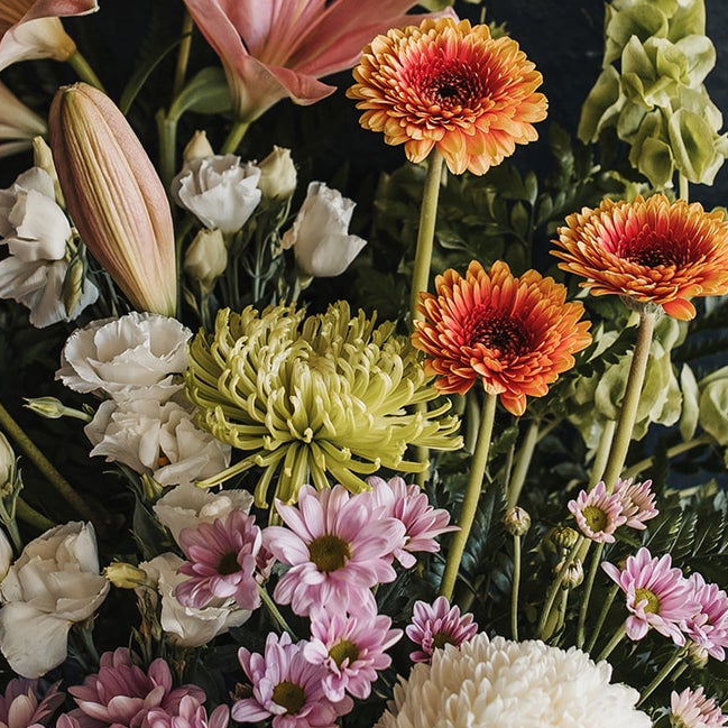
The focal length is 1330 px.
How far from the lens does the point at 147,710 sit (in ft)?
2.10

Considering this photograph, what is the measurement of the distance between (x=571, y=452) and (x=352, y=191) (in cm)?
24

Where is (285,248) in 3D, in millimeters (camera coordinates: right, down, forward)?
(-46, -66, 782)

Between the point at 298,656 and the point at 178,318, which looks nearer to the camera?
the point at 298,656

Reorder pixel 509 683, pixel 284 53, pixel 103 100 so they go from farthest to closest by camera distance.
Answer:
pixel 284 53
pixel 103 100
pixel 509 683

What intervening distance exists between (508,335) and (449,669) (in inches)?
6.4

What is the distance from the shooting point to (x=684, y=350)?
88 cm

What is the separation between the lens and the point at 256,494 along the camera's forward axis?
66 cm

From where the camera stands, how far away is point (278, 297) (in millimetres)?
774

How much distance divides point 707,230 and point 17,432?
15.1 inches

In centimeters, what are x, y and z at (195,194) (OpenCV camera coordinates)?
(-9, -9, 74)

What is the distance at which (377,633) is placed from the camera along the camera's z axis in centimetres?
63

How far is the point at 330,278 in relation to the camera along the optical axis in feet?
3.02

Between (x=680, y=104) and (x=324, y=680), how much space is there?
1.37ft

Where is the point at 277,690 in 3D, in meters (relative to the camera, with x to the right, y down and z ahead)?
(-0.04, 0.16, 0.63)

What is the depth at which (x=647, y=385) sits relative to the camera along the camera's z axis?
2.58ft

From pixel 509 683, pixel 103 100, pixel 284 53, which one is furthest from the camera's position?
pixel 284 53

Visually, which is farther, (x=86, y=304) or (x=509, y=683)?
(x=86, y=304)

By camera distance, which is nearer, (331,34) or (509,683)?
(509,683)

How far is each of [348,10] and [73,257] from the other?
242 millimetres

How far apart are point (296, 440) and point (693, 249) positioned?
0.21m

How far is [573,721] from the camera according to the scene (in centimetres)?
59

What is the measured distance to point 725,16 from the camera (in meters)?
0.97
